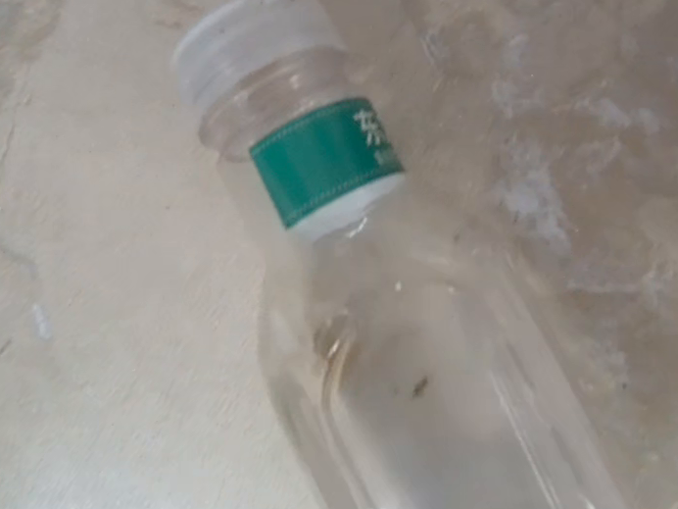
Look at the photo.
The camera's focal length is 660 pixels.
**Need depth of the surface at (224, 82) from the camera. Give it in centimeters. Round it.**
Around 14cm.

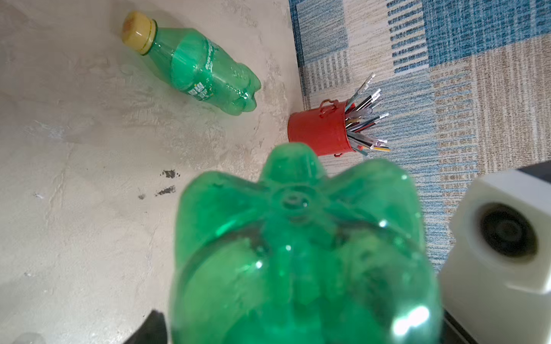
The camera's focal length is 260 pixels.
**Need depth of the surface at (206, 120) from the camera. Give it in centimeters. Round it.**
Around 34cm.

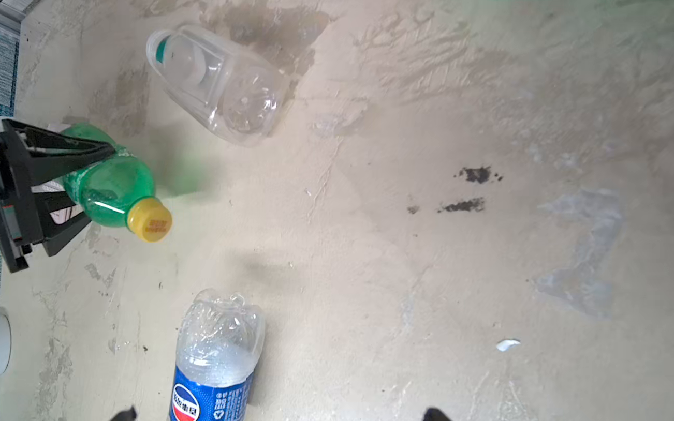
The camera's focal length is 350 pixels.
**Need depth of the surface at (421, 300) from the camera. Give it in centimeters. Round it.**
Around 22cm.

